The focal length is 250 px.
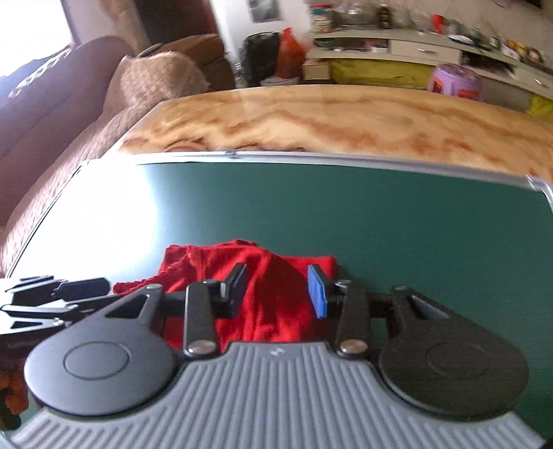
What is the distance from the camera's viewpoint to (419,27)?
1200 millimetres

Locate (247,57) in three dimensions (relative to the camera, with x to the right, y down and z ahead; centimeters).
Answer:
(-22.4, -109.5, 158.3)

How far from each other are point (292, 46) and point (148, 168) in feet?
5.296

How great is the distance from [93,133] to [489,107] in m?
1.394

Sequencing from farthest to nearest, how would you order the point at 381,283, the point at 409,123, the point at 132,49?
1. the point at 132,49
2. the point at 409,123
3. the point at 381,283

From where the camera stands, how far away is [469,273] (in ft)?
0.554

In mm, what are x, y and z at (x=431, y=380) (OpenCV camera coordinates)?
(34, 38, 41)

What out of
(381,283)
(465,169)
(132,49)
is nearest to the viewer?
(381,283)

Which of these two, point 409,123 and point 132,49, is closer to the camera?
point 409,123

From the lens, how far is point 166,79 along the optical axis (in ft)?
3.172

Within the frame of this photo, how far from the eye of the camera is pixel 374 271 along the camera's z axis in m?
0.193

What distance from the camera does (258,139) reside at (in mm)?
372

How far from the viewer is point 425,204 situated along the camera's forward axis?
0.730ft

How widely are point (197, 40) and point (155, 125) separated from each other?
902mm

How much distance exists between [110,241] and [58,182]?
73.7 centimetres

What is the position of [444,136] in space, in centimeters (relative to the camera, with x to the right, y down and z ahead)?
(23.6, -10.8, 30.4)

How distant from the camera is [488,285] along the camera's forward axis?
15.6 centimetres

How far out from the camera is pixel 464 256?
0.180 meters

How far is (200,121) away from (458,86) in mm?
1194

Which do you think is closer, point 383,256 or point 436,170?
point 383,256

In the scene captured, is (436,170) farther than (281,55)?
No

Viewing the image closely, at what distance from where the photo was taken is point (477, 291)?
0.516 ft

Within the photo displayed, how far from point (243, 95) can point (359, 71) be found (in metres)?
1.287
